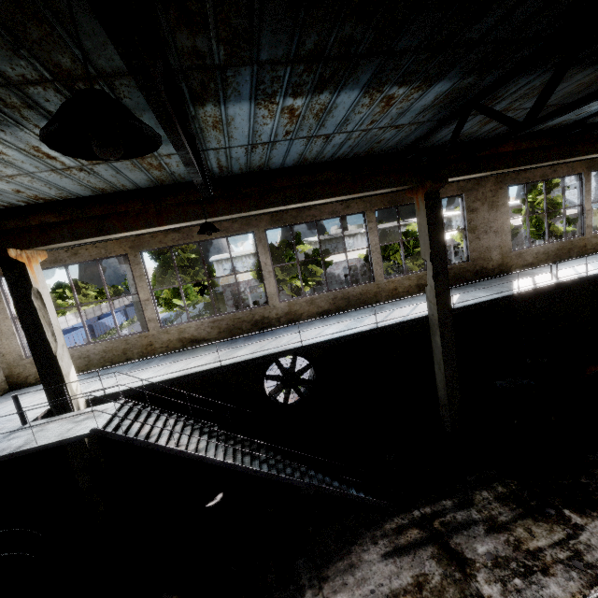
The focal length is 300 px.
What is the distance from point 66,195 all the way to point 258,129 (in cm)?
623

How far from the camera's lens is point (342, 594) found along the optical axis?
19.2ft

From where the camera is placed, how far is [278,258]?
25.0 metres

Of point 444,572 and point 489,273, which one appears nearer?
point 444,572

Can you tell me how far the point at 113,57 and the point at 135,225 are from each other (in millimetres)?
3404

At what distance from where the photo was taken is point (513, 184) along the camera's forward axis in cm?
1190

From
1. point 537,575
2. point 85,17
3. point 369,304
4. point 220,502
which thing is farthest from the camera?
point 369,304

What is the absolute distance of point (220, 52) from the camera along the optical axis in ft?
14.0

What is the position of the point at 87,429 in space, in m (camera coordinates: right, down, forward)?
(-4.16, 2.56, 5.88)

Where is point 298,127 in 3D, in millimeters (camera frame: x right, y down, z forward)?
(-11, -4151, 7238)

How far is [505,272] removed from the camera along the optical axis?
12344 mm

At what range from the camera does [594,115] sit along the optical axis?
10844 millimetres

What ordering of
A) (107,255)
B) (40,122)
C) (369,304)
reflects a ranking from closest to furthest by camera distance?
(40,122), (107,255), (369,304)

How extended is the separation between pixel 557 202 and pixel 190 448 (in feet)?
132

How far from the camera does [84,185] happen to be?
27.1 feet

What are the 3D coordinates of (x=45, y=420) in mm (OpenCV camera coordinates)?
(-5657, 2719, 6668)

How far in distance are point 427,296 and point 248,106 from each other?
6.72m

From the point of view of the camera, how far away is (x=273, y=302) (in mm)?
10656

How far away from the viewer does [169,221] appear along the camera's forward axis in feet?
22.5

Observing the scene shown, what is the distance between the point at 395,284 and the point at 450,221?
2534 inches

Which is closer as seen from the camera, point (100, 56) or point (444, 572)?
point (100, 56)

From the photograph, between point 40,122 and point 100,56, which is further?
point 40,122

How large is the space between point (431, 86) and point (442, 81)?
0.72 ft
